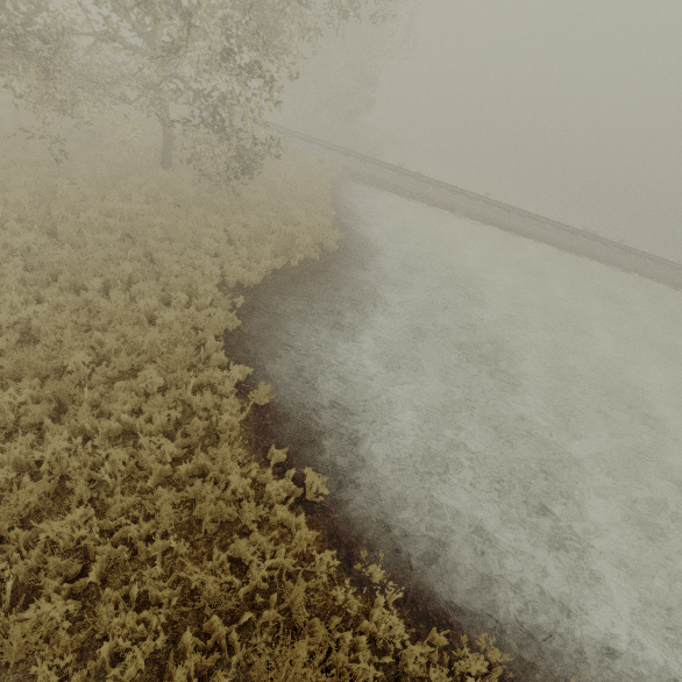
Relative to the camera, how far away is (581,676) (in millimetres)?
5496

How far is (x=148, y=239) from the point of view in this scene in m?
10.7

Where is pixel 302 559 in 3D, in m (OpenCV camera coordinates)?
(-0.59, 3.27, 5.47)

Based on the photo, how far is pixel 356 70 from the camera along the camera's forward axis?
31084 mm

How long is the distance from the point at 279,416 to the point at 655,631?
25.4 feet

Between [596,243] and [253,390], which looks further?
[596,243]

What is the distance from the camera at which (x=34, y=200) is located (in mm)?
10417

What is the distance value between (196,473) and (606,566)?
8.07m

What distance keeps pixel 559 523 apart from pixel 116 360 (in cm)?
957

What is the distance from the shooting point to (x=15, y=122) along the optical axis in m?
15.0

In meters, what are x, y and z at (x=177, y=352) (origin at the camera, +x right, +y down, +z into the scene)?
(-3.15, 0.22, 7.07)

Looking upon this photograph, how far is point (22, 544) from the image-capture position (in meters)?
4.41

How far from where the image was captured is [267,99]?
10.8m

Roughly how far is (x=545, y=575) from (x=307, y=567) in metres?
4.56

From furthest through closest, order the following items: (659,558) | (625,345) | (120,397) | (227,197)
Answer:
(625,345) > (227,197) > (659,558) > (120,397)

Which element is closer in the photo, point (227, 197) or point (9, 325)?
point (9, 325)

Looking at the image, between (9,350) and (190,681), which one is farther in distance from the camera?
(9,350)

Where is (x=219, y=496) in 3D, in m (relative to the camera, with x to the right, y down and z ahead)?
(-1.90, 2.43, 5.69)

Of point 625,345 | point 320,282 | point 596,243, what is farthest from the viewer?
point 596,243

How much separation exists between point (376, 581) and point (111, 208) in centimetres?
1250

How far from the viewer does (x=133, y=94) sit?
24.1 m
